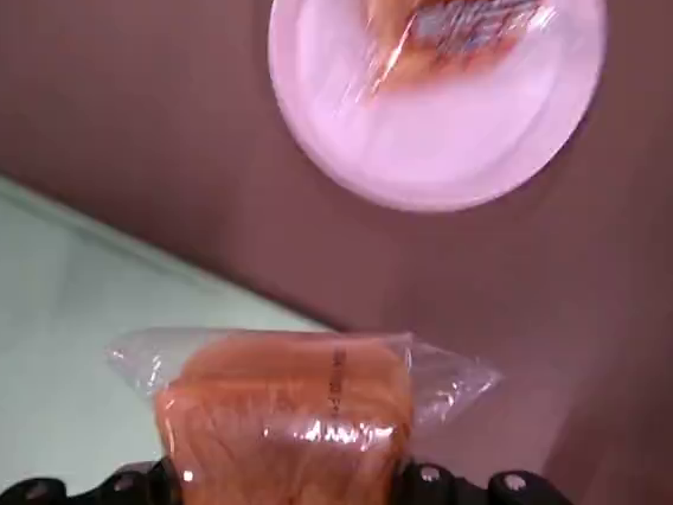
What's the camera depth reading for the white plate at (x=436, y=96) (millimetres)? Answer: 277 mm
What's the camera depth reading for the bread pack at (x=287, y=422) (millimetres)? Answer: 108 mm
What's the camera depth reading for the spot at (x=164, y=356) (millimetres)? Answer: 222 mm
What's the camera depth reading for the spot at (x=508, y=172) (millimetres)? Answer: 274 mm
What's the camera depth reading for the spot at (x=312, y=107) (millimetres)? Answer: 275 mm
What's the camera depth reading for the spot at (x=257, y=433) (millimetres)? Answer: 108 mm
